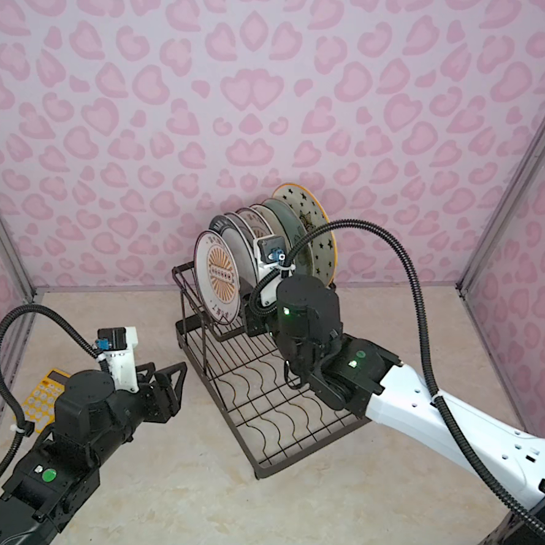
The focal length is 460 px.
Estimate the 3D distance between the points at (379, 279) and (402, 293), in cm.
7.2
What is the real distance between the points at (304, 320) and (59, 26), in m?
0.705
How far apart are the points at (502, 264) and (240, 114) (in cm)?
73.1
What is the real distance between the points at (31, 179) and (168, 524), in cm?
78.2
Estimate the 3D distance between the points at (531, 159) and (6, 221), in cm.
117.8
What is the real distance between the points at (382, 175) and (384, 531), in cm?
73.7
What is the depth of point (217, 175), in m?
1.020
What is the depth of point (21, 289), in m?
1.234
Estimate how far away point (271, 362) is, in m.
1.056
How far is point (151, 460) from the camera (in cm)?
92.8
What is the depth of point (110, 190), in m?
1.048
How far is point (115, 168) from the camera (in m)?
1.007
